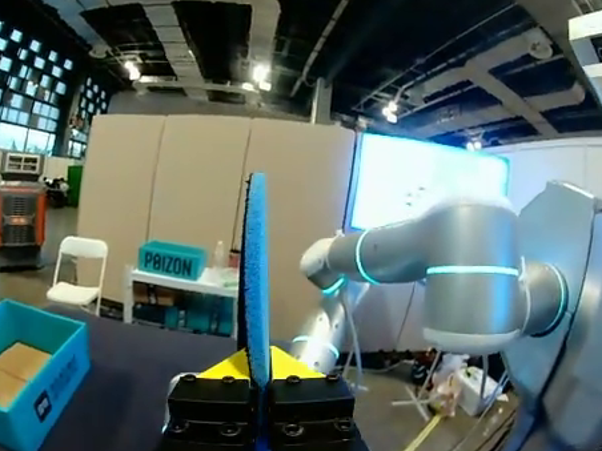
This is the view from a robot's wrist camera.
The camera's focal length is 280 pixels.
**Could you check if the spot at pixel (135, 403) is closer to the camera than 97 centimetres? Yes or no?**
Yes

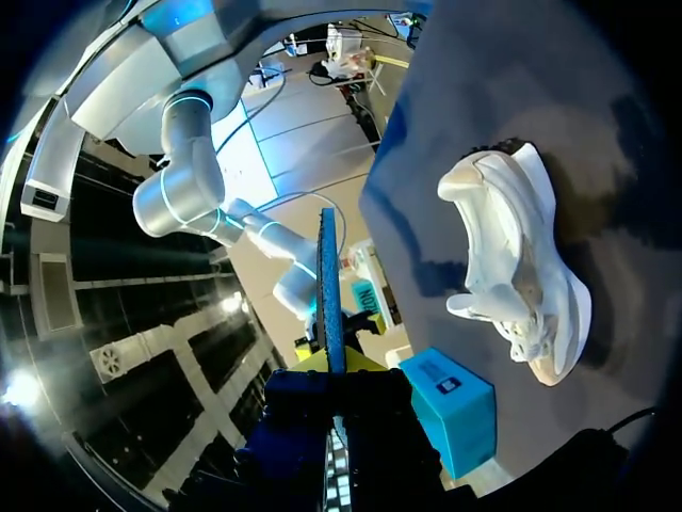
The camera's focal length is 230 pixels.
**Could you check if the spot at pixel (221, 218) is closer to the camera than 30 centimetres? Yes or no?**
No

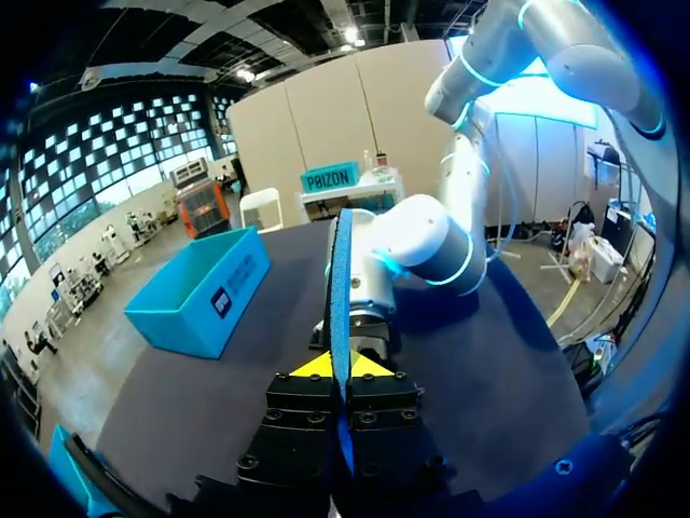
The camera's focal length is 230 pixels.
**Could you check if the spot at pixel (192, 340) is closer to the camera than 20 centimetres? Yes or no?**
No

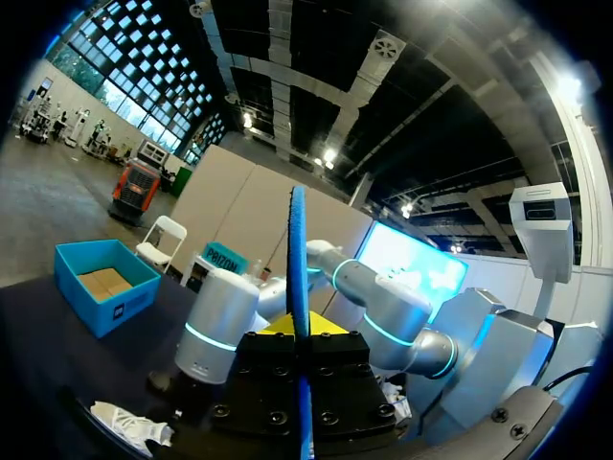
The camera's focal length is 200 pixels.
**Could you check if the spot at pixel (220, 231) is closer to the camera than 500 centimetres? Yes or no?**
Yes

